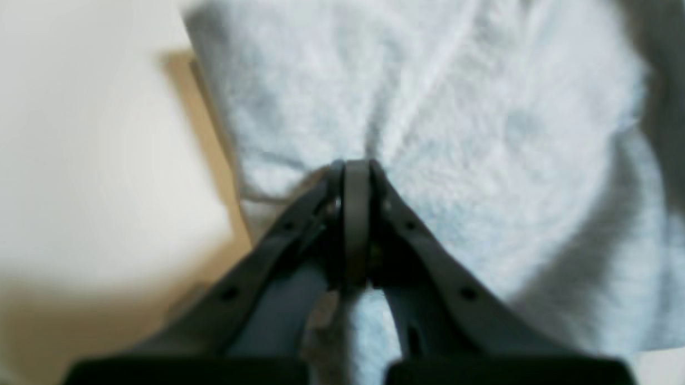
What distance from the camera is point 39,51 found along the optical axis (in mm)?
119

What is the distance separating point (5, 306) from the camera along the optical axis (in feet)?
0.39

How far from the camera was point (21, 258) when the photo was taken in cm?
11.8

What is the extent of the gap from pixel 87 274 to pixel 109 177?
0.04m

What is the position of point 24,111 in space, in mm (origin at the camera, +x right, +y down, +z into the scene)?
(-121, -31, 118)

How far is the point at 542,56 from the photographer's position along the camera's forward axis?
14.5cm

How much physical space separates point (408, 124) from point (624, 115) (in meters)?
0.13

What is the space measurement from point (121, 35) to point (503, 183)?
17.2cm

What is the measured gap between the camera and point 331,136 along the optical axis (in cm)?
12.6

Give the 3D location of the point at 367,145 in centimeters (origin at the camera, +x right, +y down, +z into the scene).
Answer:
(1.1, -2.0, 12.9)

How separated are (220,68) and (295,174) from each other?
0.05m

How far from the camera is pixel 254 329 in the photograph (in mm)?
62

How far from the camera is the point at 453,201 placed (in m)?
0.13

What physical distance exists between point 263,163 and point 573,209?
0.480ft

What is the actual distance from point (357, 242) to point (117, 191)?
0.10 m

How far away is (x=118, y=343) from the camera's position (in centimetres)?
12.0

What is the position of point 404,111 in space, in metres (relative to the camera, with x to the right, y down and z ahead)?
(0.027, -0.035, 0.132)

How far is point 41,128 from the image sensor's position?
0.12m
